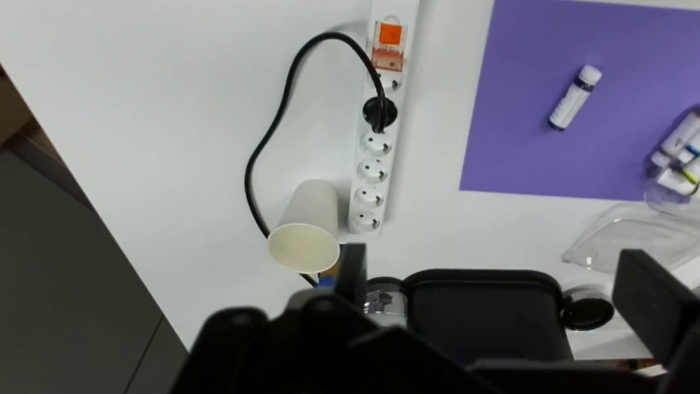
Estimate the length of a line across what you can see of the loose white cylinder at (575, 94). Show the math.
Physical size ≈ 7.8 cm
Endpoints: (554, 127), (594, 67)
Apparent size = √((594 - 554)² + (127 - 67)²) = 72 px
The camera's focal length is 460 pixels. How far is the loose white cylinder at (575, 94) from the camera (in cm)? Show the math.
Depth = focal length × physical size / apparent size = 460 × 7.8 / 72 = 49.8 cm
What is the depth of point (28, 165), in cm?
142.9
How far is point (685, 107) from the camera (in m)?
0.561
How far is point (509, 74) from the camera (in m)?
0.536
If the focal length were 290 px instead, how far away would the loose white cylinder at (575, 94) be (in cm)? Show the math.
Depth = focal length × physical size / apparent size = 290 × 7.8 / 72 = 31.4 cm
